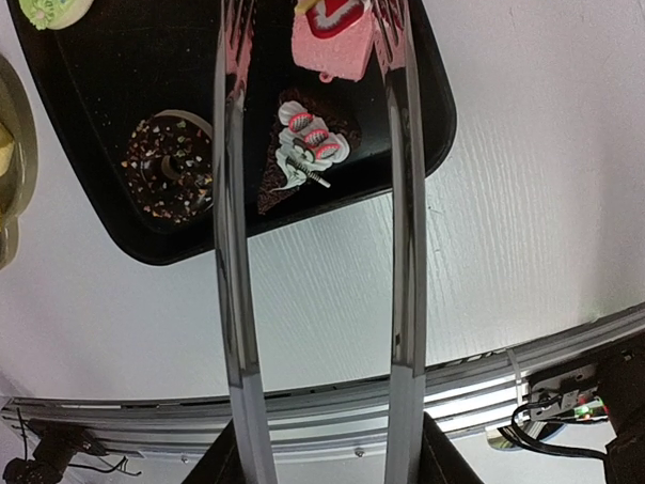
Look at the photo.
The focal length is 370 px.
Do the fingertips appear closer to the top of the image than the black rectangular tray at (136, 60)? No
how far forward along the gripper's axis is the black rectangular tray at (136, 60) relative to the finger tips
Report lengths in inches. About 6.6 inches
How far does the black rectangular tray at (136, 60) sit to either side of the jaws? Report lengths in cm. Left by 12.6 centimeters
